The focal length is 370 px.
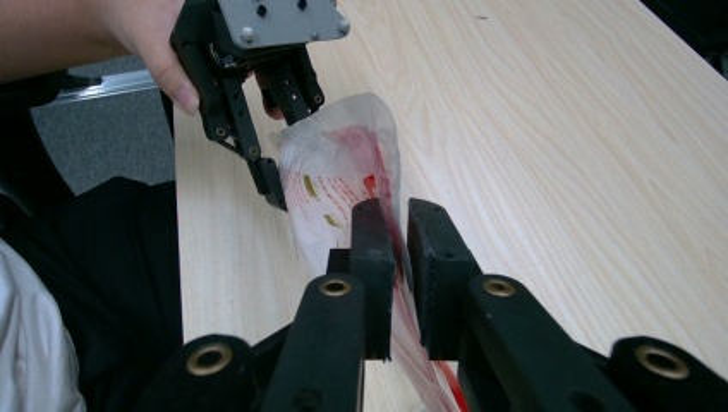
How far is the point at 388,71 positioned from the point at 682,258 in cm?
32.8

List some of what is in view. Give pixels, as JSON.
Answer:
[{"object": "film", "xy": [344, 172]}]

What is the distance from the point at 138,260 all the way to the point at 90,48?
0.207m

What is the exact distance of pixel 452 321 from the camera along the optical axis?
7.8 cm

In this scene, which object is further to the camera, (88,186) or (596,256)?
(88,186)

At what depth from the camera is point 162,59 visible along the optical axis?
0.204 metres

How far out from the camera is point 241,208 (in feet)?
1.090

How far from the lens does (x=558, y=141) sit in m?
0.372

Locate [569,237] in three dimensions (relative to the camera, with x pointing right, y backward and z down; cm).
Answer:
(17.7, -32.0, 2.8)

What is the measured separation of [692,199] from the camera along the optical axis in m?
0.340

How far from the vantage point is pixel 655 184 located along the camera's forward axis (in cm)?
34.8

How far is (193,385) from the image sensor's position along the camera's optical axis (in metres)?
0.052

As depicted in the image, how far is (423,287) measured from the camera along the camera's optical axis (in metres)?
0.082

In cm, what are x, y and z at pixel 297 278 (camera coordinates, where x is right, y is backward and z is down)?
(-5.3, -30.0, 5.9)

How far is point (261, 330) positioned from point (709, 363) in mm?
331

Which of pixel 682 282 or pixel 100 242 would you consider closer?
pixel 682 282

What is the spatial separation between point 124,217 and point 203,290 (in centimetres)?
18.6
